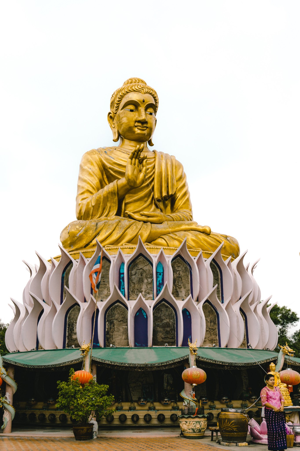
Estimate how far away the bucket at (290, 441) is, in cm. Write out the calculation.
Opposite edges: (290, 434), (290, 447)
Physical size ≈ 23.7 cm
Size in the image = 447 − 434 = 13 px
Focal length ≈ 450 px
Depth = focal length × physical size / size in the image = 450 × 23.7 / 13 = 820.4 cm
